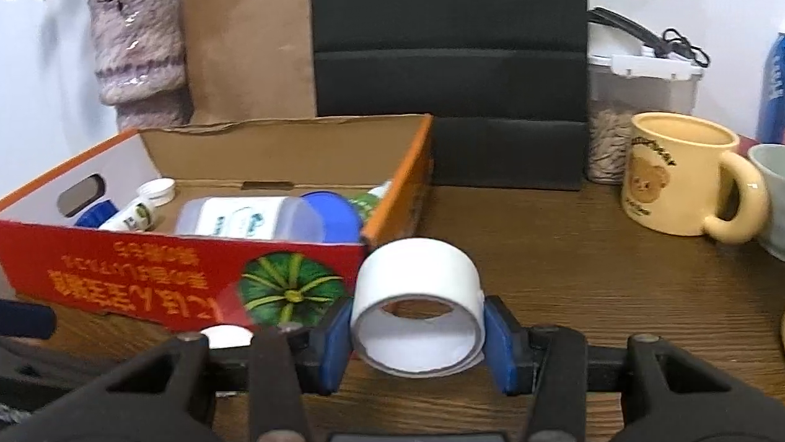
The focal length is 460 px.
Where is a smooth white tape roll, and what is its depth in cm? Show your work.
Pixel: (412, 266)
Edges: (353, 307), (482, 307)
Size in the image = 482 - 353 = 129 px
True size ≈ 3.7 cm
Depth = focal length · true size / size in the image = 460 · 3.7 / 129 = 13.2 cm
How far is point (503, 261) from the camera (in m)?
0.313
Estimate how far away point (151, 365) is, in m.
0.076
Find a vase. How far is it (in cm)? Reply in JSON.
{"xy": [137, 35], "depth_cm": 46.3}
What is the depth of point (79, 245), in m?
0.223
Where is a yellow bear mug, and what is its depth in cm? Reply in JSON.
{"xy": [684, 168], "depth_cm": 30.5}
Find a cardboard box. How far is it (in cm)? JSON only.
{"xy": [181, 283], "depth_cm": 22.1}
